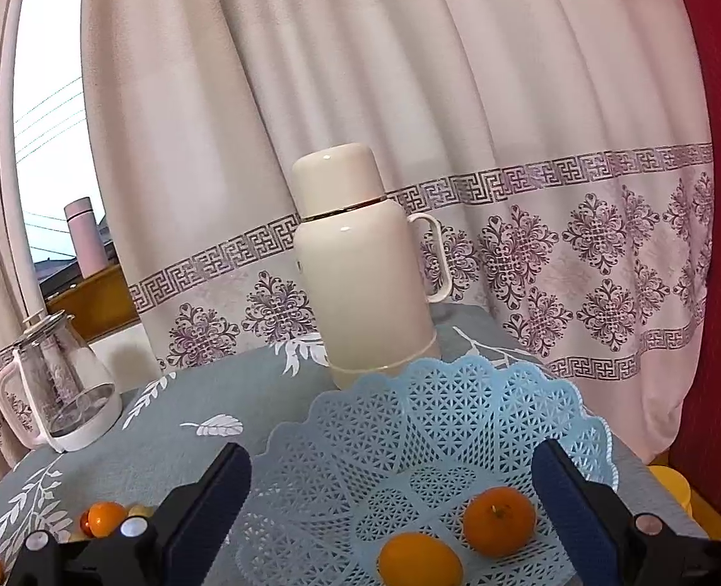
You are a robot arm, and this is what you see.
The camera's distance to the spot at pixel column 578, row 266 comes out to 638 millimeters.
Measured from the camera, the spot at pixel column 527, row 334 is 591 millimeters away.
In camera coordinates, the spot at pixel column 565, row 310 has a depth of 678 millimeters.
In camera coordinates, the spot at pixel column 384, row 57 has a depth of 551 millimeters.
